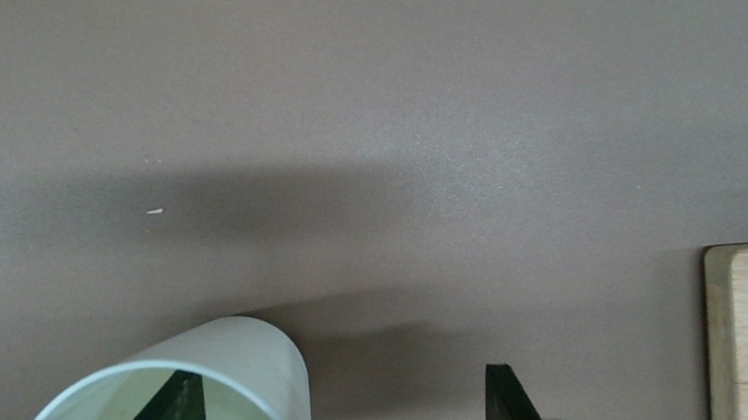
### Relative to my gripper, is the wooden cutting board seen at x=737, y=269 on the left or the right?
right

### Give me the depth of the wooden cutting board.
187 millimeters

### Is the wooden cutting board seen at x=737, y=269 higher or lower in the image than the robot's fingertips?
higher

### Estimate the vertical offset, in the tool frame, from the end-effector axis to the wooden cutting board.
up: 29 millimeters

